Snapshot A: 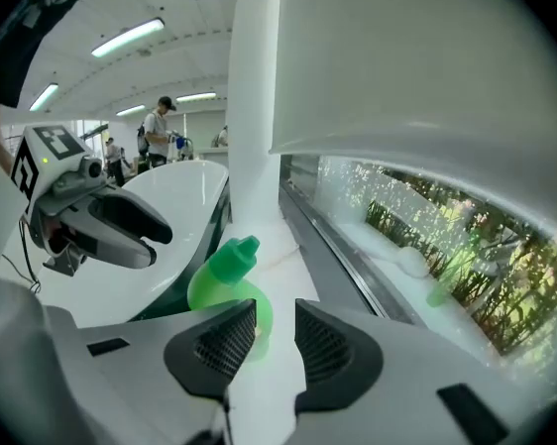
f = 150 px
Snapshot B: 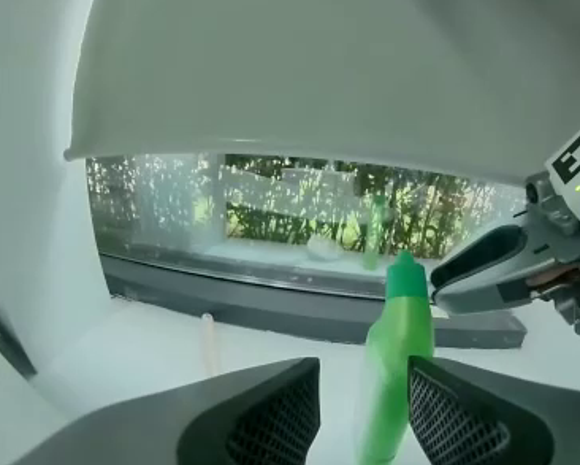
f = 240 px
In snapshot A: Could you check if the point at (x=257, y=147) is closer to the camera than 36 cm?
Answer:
No
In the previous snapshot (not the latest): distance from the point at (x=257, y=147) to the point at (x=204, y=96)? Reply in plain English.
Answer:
The point at (x=204, y=96) lies at a distance from the point at (x=257, y=147) of about 516.3 cm.
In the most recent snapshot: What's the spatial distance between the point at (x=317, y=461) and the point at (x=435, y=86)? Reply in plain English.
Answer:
The straight-line distance between the point at (x=317, y=461) and the point at (x=435, y=86) is 41.4 cm.
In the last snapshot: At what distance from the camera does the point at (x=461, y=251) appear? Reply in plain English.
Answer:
The point at (x=461, y=251) sits 18.2 cm from the camera.
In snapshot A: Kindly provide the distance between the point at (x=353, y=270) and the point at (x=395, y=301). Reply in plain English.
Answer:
The point at (x=353, y=270) and the point at (x=395, y=301) sit about 12.2 cm from each other.
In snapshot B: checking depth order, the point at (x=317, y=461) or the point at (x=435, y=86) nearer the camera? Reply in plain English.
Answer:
Between the point at (x=317, y=461) and the point at (x=435, y=86), the lens is nearest to the point at (x=435, y=86).
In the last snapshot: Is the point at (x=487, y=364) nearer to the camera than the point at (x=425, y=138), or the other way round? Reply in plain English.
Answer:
Between the point at (x=487, y=364) and the point at (x=425, y=138), the nearer to the camera turns out to be the point at (x=425, y=138).
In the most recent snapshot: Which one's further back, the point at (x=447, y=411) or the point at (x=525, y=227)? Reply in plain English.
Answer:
Between the point at (x=447, y=411) and the point at (x=525, y=227), the greater distance from the camera belongs to the point at (x=525, y=227).
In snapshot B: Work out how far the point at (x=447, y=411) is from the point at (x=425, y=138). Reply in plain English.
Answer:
From the point at (x=447, y=411) to the point at (x=425, y=138) it is 20.9 cm.
